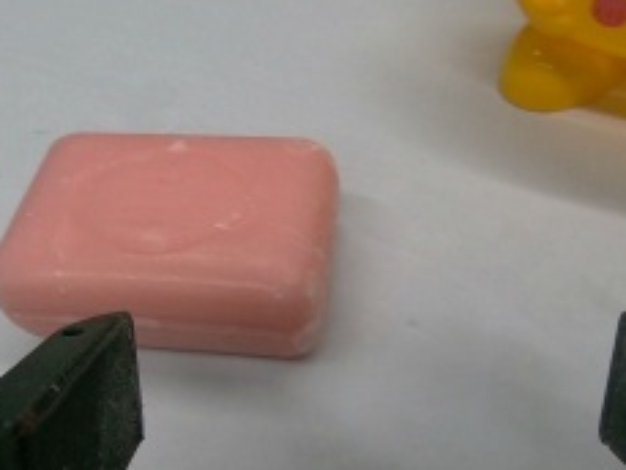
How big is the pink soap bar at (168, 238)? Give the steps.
Actual span ≈ 7.5 cm
Opposite edges: (10, 226), (329, 251)
Span in the image = √((329 − 10)² + (251 − 226)²) = 320 px
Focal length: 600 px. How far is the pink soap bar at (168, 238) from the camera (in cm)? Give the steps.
Distance = focal length × actual span ÷ span in the image = 600 × 7.5 ÷ 320 = 14.1 cm
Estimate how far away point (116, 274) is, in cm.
13.0
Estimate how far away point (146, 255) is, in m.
0.13
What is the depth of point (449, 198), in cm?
17.2
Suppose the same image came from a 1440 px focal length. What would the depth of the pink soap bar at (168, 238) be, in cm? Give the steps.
Distance = focal length × actual span ÷ span in the image = 1440 × 7.5 ÷ 320 = 33.8 cm
